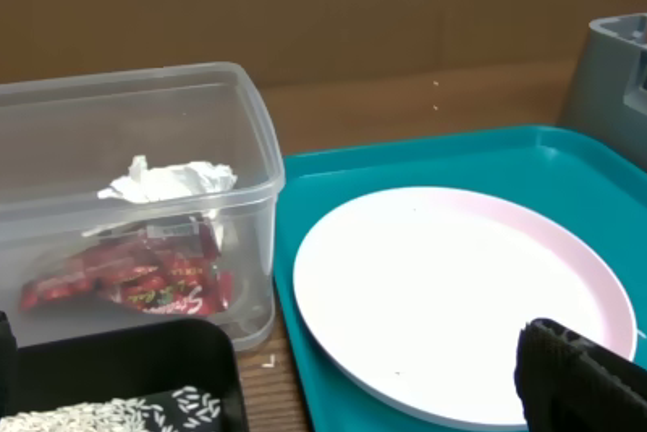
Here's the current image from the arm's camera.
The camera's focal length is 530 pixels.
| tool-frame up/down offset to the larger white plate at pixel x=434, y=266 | 14.2 cm down |
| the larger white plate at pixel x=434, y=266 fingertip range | 26.8 cm |
